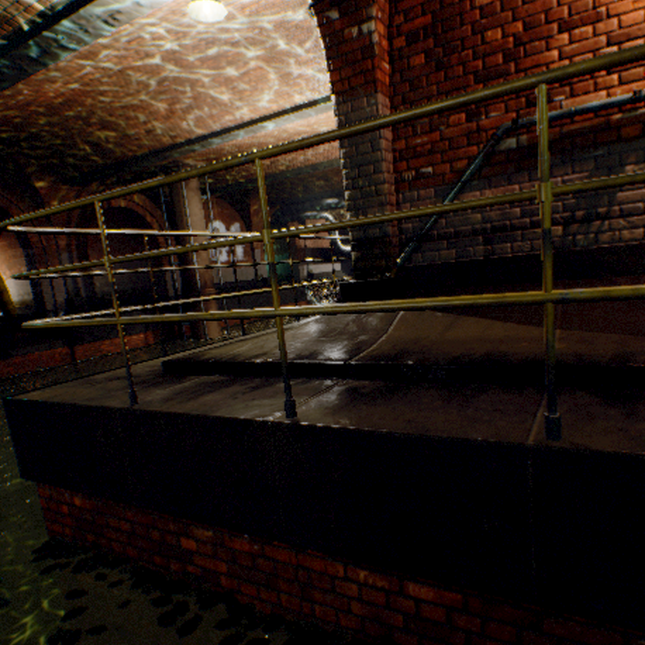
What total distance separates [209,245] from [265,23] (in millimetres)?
6800

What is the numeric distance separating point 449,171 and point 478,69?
79 cm

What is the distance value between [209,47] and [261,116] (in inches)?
107

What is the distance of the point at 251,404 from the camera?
2667 mm

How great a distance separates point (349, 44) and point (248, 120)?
25.5 ft

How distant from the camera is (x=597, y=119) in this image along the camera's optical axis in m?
3.27

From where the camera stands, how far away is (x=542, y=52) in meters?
3.41

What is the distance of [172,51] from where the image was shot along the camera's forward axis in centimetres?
825

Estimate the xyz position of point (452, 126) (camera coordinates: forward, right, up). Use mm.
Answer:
(3829, 1115, 1656)

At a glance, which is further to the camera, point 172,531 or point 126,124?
point 126,124

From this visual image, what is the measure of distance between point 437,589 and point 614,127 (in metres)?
3.34

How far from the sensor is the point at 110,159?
13.6 metres

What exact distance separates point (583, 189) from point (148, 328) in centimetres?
1629

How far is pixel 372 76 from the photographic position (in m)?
3.92

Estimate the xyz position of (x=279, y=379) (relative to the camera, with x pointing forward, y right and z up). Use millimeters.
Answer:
(3241, -298, -415)

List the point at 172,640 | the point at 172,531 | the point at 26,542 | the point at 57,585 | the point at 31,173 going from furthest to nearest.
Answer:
the point at 31,173
the point at 26,542
the point at 57,585
the point at 172,640
the point at 172,531

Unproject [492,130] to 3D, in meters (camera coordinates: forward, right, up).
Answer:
(3.67, 1.40, 1.56)

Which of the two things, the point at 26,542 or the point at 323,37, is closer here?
the point at 323,37

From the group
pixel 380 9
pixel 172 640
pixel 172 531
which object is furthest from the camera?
pixel 380 9

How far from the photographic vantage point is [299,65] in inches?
353

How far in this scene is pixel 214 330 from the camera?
16.3 m

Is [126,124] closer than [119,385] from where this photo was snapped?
No

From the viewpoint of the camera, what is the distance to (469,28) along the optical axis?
3.66m
